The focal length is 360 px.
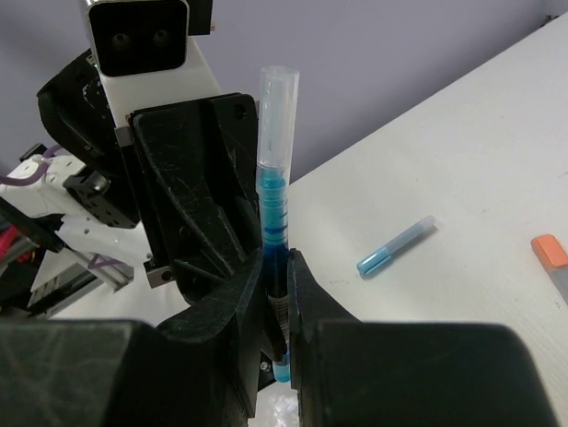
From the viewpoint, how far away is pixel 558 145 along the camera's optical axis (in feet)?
1.531

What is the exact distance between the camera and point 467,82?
25.83 inches

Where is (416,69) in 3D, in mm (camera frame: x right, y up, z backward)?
(259, 281, -696)

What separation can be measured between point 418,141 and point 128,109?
0.528 m

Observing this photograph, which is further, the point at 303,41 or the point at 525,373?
the point at 303,41

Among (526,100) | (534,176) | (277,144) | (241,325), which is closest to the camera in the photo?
(241,325)

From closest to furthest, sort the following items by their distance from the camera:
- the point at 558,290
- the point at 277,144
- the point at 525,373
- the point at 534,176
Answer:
the point at 525,373, the point at 277,144, the point at 558,290, the point at 534,176

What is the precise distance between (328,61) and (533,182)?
1.257 ft

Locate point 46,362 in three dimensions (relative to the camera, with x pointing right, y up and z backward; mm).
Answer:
(-21, -13, -32)

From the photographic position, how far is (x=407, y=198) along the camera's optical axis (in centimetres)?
53.0

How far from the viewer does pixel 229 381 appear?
0.230ft

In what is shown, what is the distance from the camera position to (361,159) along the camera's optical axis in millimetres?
647

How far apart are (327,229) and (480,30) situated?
0.511 metres

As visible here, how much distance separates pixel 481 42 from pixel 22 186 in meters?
0.809

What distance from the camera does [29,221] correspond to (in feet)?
1.484

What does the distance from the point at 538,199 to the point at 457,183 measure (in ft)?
0.334

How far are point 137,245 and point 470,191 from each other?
43.8 centimetres

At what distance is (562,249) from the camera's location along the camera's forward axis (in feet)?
1.186

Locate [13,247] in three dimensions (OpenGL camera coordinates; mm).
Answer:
(-829, -104, -1110)

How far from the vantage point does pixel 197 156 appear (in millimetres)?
170

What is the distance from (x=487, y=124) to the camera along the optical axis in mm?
557

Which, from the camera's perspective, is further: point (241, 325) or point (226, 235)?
point (226, 235)

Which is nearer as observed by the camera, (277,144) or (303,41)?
(277,144)
